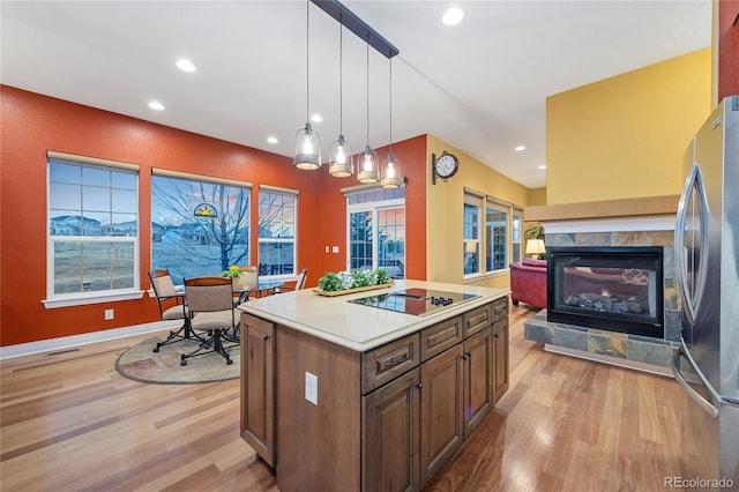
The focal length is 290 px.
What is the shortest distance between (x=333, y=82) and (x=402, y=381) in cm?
306

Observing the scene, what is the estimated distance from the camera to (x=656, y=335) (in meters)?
2.94

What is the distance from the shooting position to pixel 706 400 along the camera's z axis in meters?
1.11

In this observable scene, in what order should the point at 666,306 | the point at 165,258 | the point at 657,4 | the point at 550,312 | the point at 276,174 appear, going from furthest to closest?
the point at 276,174, the point at 165,258, the point at 550,312, the point at 666,306, the point at 657,4

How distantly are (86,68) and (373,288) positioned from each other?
3602 mm

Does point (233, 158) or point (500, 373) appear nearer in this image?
point (500, 373)

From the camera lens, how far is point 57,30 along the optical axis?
2393mm

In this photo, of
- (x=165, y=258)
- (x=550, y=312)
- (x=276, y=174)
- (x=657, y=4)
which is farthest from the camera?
(x=276, y=174)

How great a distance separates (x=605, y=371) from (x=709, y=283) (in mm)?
2476

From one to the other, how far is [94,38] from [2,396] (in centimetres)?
312

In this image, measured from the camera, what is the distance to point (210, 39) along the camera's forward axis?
8.15ft

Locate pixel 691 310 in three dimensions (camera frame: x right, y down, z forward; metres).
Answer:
(1.36, 0.27, 1.24)

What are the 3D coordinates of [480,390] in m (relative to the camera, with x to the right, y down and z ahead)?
(0.76, 0.99, 1.98)

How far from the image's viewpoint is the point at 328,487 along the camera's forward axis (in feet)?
4.14

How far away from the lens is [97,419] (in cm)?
215

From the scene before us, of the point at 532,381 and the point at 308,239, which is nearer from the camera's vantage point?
the point at 532,381

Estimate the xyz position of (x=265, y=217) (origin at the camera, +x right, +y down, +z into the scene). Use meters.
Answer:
(-1.97, -0.53, 5.49)

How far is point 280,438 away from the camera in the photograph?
1.52 meters

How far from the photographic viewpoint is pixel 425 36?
2438 millimetres

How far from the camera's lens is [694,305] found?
1211mm

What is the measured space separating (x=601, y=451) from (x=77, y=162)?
19.5 ft

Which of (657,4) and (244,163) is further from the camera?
(244,163)

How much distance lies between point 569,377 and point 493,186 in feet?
15.3
